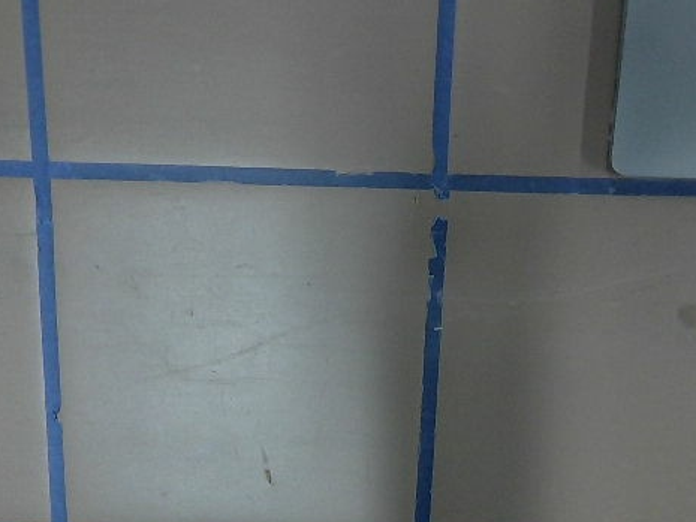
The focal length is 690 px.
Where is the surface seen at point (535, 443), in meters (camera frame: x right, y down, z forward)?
(0.124, 0.121, 0.451)

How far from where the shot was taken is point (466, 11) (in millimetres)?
413

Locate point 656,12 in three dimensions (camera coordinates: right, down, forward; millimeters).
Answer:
(178, -143, 405)

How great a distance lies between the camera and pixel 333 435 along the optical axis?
453 mm

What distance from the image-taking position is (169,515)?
46.3 cm

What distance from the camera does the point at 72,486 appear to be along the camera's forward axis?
1.511 ft

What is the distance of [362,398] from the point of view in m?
0.449

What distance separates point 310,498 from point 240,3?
0.316 m

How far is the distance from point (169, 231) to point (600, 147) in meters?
0.270

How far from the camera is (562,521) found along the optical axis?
0.459 metres

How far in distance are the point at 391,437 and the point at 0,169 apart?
0.977ft

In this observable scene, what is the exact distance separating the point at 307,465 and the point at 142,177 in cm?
21.4

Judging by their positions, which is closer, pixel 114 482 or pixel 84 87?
pixel 84 87

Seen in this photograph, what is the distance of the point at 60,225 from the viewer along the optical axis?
43.5 centimetres

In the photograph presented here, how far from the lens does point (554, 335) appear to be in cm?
44.1

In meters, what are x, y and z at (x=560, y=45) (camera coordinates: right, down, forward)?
(0.126, -0.127, 0.415)

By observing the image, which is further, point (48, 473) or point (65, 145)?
point (48, 473)

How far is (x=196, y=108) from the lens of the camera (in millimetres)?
424

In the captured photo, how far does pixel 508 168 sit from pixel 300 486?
0.814ft

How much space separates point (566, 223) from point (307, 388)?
0.195m
